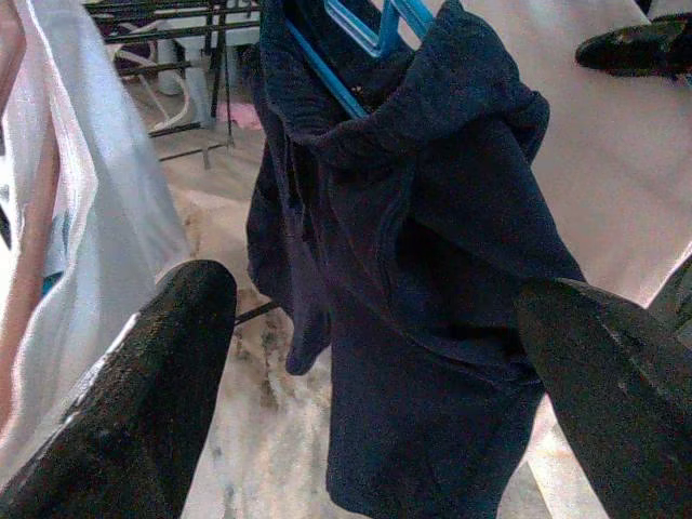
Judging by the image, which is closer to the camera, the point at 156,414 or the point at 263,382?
the point at 156,414

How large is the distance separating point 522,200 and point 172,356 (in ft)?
0.357

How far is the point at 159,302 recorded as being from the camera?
76 mm

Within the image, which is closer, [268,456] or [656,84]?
[656,84]

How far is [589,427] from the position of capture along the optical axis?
0.242 feet

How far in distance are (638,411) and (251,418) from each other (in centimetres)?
80.4

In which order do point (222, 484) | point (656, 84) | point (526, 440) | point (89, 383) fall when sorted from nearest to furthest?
point (89, 383) → point (526, 440) → point (656, 84) → point (222, 484)

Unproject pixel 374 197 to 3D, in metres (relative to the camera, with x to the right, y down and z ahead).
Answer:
(0.008, -0.021, 0.161)

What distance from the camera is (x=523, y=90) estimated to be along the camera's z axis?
0.131 m

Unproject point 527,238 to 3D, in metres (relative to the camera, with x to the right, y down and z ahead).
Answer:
(0.054, -0.005, 0.137)

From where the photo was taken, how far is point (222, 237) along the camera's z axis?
1053mm

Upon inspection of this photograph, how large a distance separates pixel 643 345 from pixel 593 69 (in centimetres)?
31.2

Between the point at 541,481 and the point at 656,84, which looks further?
the point at 541,481

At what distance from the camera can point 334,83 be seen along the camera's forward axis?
8.62 inches

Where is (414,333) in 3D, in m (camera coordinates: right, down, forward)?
(0.025, 0.032, 0.178)

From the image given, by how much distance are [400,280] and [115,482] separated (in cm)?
12.7

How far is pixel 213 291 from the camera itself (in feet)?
0.273

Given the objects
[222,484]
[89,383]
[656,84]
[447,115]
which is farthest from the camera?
[222,484]

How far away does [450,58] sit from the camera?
0.120m

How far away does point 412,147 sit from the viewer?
0.145m

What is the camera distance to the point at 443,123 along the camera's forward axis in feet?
0.407

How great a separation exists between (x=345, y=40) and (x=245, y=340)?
2.481 feet
